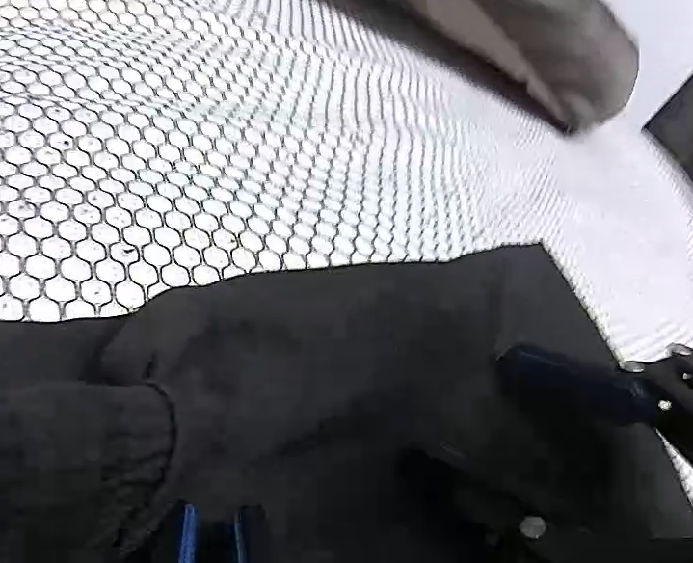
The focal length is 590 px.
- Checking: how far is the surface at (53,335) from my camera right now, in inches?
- 5.5in
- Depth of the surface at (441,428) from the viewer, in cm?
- 19.0cm
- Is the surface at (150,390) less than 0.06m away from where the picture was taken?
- No
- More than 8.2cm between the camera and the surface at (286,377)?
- Yes
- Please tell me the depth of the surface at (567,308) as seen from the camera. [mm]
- 292mm
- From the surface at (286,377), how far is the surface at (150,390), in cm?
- 4.2cm
